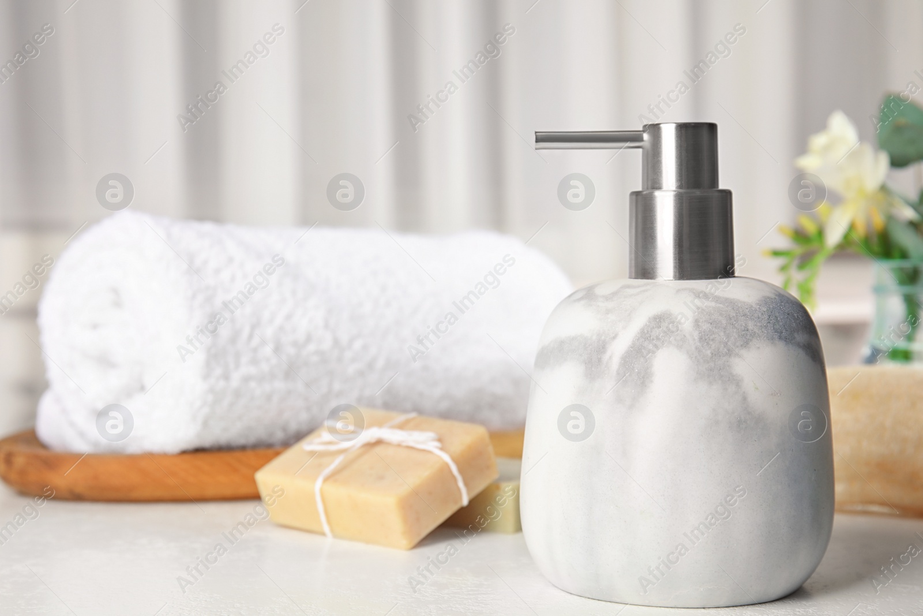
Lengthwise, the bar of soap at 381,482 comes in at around 9.4 centimetres.
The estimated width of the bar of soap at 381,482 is 5.7 centimetres.
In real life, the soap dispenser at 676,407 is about 16.2 centimetres long.
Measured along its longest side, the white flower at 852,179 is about 6.6 centimetres.
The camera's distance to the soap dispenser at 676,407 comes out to 41.6 centimetres.
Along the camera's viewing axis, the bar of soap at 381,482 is 50.1 centimetres out.
